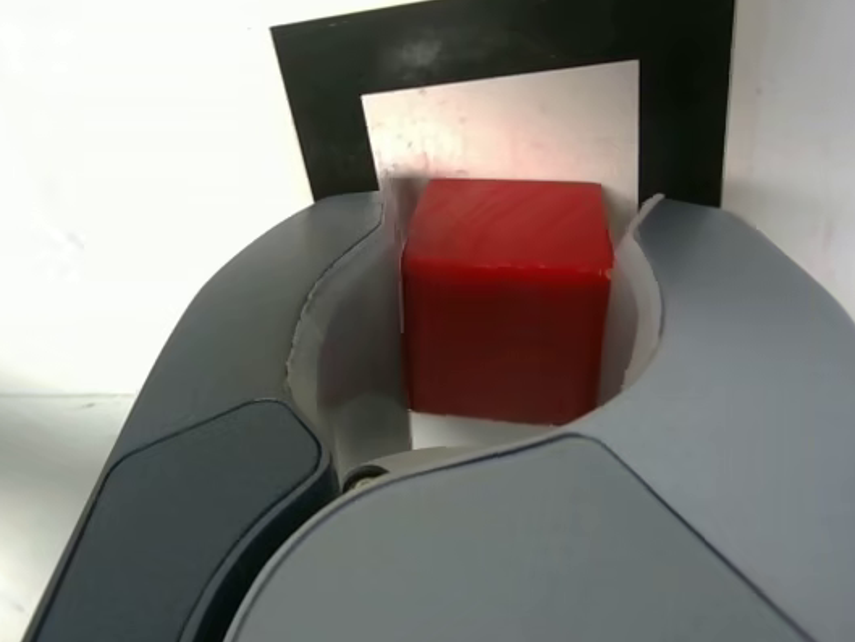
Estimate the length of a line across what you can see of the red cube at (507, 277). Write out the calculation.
Physical span ≈ 5.4 cm
Opposite edges: (504, 419), (510, 181)
Apparent span = √((510 - 504)² + (419 - 181)²) = 238 px
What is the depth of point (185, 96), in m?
0.156
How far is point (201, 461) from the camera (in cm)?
7.0
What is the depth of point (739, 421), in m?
0.063
